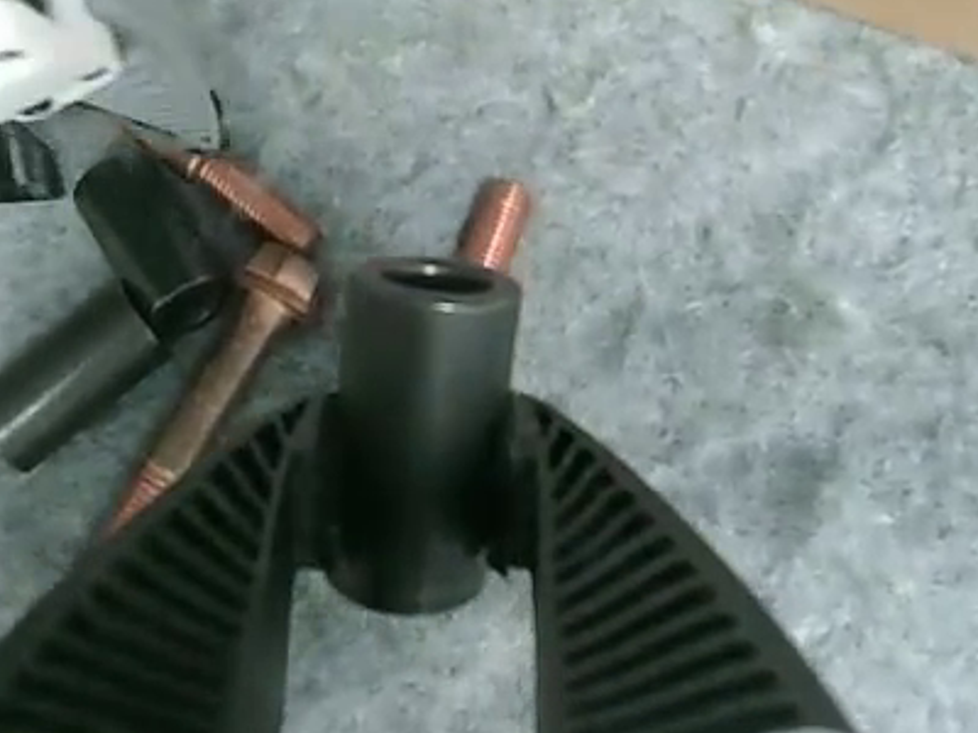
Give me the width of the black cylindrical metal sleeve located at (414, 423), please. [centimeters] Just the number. 2.0
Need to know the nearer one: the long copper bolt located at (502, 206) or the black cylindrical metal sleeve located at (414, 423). black cylindrical metal sleeve
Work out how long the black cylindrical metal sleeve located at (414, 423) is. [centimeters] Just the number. 3.9
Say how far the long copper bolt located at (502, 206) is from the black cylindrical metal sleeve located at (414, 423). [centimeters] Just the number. 10.3
